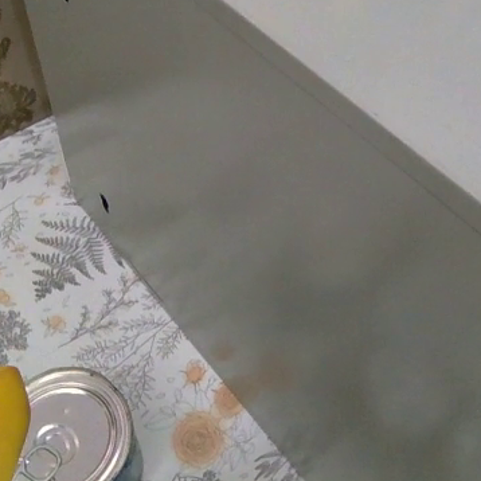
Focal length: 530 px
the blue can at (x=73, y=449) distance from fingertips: 28 cm.
